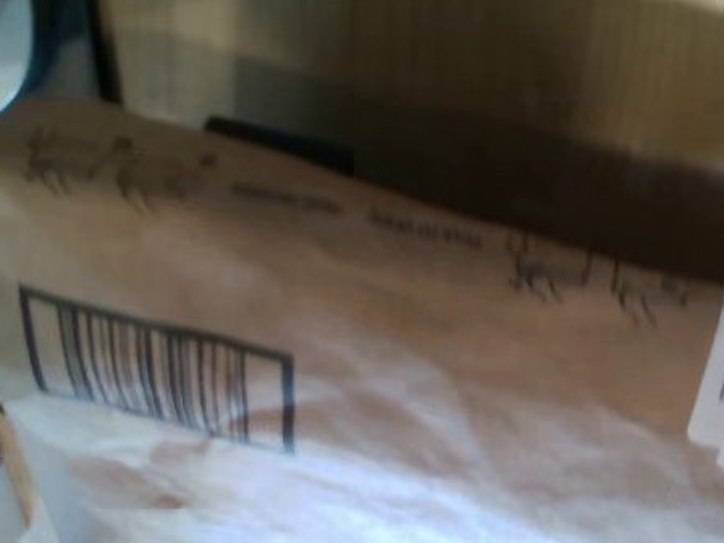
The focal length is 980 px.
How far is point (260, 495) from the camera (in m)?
0.299
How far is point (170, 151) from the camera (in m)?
0.243
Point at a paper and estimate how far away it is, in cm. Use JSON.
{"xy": [425, 526], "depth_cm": 28.3}
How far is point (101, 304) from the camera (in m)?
0.250
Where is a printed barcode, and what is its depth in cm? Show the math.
Pixel: (159, 367)
Edge pixels: (24, 337), (294, 405)
Size in pixels = sqrt((294 - 24)^2 + (405 - 337)^2) = 278 px
Actual size ≈ 7.6 cm
Distance from the camera = focal length * actual size / size in pixels = 980 * 7.6 / 278 = 26.8 cm
